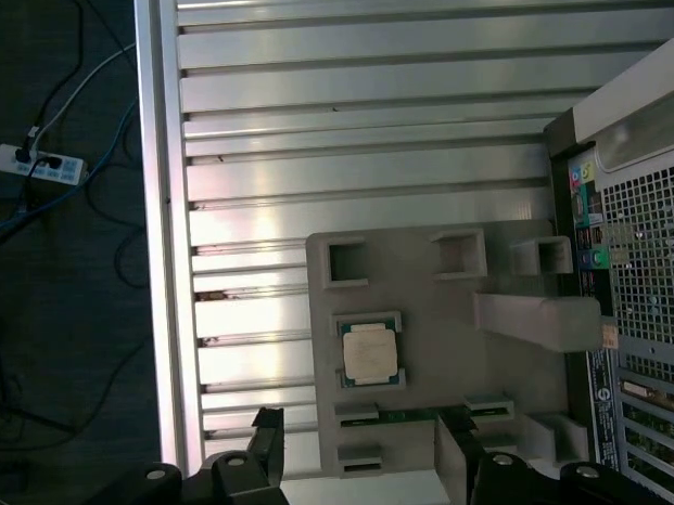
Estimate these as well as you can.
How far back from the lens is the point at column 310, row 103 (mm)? 381
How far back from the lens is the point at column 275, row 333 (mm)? 368
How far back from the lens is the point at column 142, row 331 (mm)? 1164
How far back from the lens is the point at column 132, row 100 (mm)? 1198
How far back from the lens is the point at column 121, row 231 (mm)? 1173
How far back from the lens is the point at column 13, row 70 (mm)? 1197
